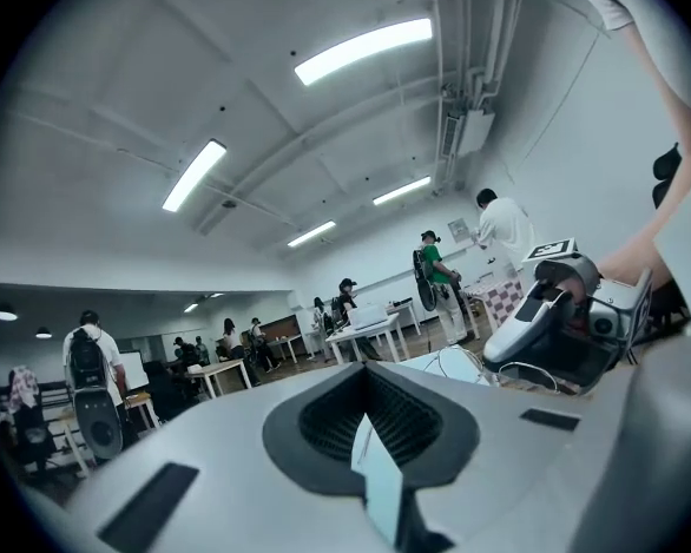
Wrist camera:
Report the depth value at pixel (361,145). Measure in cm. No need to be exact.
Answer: Around 282 cm.
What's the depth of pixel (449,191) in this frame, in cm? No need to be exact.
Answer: It's about 414 cm away.
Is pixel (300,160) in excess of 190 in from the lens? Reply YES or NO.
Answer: NO.
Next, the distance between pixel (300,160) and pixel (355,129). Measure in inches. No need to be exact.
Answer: My estimate is 42 in.
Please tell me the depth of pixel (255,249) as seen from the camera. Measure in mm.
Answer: Estimated at 4894 mm.
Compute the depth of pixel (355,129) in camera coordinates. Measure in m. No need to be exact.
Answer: I'd say 2.28 m.
